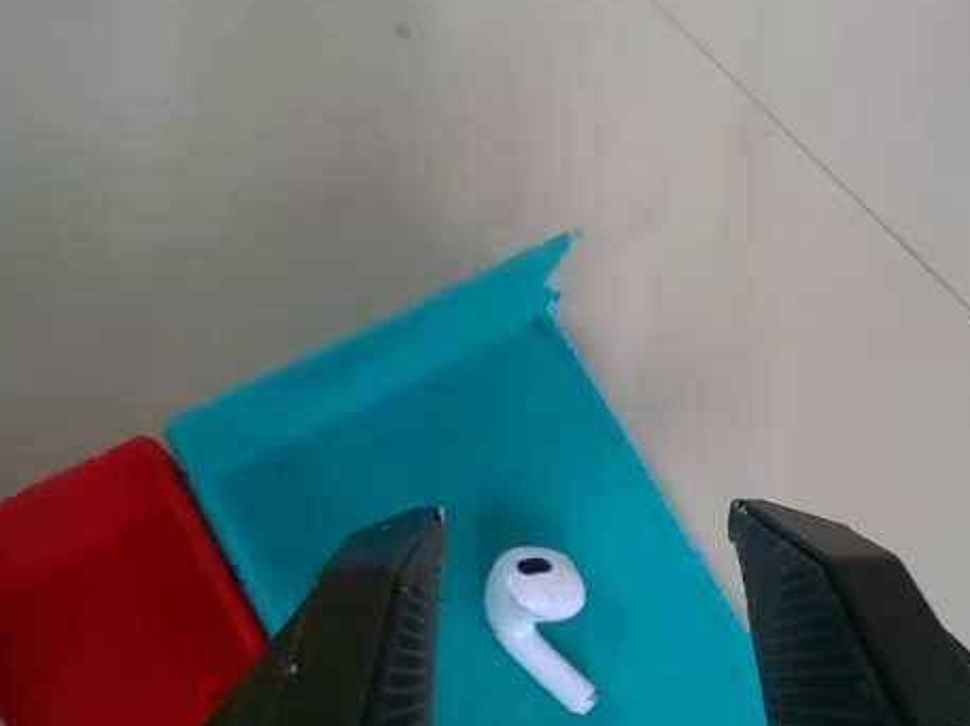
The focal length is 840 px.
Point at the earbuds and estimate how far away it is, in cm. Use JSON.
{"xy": [525, 591], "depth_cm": 14.7}
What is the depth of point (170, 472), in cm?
14.0
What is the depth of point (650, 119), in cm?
18.6
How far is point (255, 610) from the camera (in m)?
0.143
